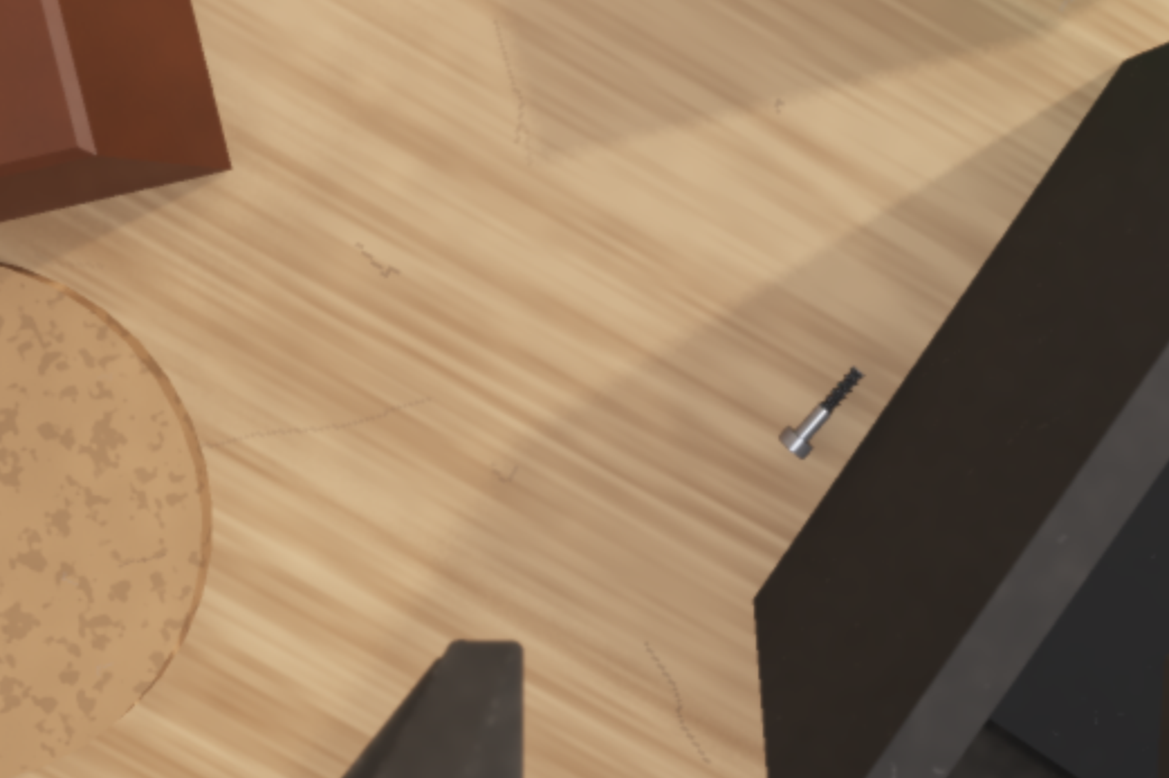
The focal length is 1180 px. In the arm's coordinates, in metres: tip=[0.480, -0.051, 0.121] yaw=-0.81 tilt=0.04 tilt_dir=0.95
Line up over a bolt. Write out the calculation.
Bolt: at (817, 418)
Spot straight below the gripper: (774, 485)
Offset right in the picture ~ 0.006 m
Offset up in the picture ~ 0.012 m
Picture right, in the arm's axes = (cos(yaw), sin(yaw)) = (cos(-0.81), sin(-0.81)) = (0.689, -0.724)
Picture up, in the arm's axes = (-sin(yaw), cos(yaw)) = (0.724, 0.689)
Move = offset right * picture right + offset up * picture up = 0.006 * (0.689, -0.724) + 0.012 * (0.724, 0.689) = (0.013, 0.004) m
Target = tip + move = (0.480, -0.051) + (0.013, 0.004) = (0.493, -0.047) m
Distance to move = sqrt(0.013**2 + 0.004**2) = 0.014 m
Already lined up (within 0.02 m)? 0.014 < 0.02, so yes
